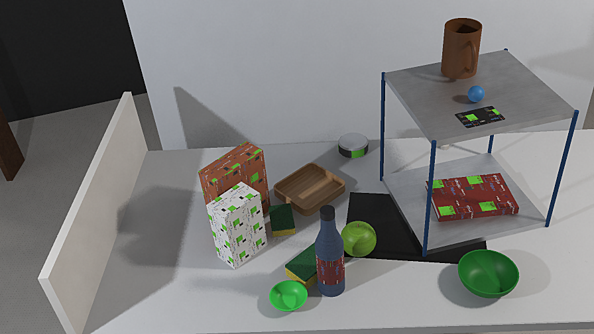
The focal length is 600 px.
Distance between the bottle located at <329, 255> and pixel <137, 24> please
(A) 31.9 feet (B) 3.1 feet (C) 14.7 feet (D) 6.7 feet
(B)
I need to know if the sponge located at <282, 220> is closer than 8.8 feet to the camera.
(A) No (B) Yes
(B)
quick check: pixel <137, 24> or the bottle located at <329, 255> closer to cam?
(A) pixel <137, 24> (B) the bottle located at <329, 255>
(B)
